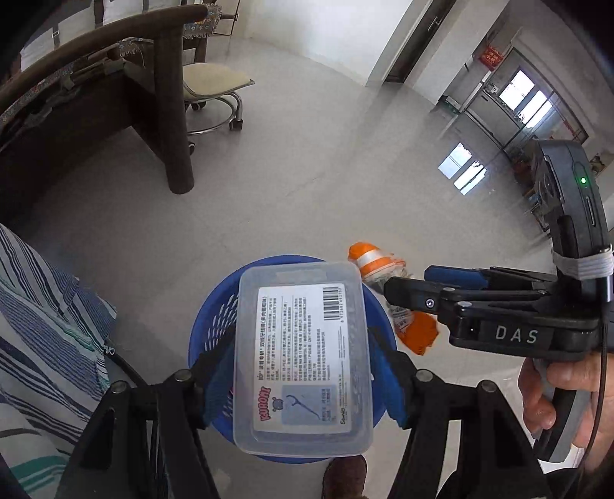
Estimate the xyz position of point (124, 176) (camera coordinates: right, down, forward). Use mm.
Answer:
(-533, -263, 518)

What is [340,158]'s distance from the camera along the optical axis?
0.82m

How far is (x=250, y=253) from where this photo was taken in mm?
547

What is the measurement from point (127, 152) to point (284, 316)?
2.723 ft

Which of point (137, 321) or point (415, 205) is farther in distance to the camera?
point (415, 205)

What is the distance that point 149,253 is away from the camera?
0.47 meters

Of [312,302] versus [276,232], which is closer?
[312,302]

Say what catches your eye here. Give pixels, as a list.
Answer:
- clear plastic box [303,361]
- blue slotted basket [207,330]

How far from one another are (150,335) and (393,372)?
1.602ft

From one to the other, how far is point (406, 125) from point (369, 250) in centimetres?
155.3

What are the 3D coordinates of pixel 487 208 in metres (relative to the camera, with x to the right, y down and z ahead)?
(1.230, -0.374, 1.178)

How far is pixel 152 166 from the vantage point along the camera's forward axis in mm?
561

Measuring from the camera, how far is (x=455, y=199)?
1.02m

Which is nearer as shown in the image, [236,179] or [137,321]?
[137,321]

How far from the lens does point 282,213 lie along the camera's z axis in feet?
2.05

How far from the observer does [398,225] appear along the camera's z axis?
0.75m

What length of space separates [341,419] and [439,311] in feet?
0.24

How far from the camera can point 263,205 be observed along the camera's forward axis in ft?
2.02
